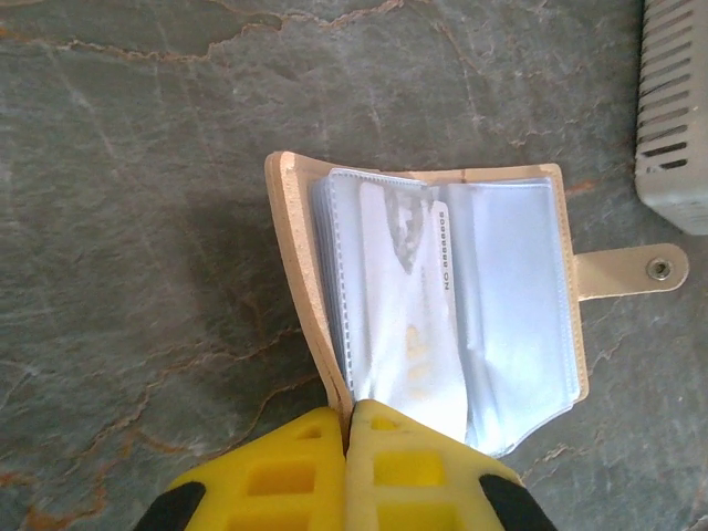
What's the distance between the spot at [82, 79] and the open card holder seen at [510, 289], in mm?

Approximately 151 mm

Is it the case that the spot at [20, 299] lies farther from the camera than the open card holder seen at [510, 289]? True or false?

False

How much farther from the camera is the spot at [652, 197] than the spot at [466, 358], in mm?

Approximately 89 mm

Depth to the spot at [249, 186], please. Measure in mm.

Approximately 116 mm

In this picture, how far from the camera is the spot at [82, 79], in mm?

Approximately 95 mm

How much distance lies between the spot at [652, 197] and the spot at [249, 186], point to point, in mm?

Approximately 229 mm

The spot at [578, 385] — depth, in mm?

Approximately 188 mm

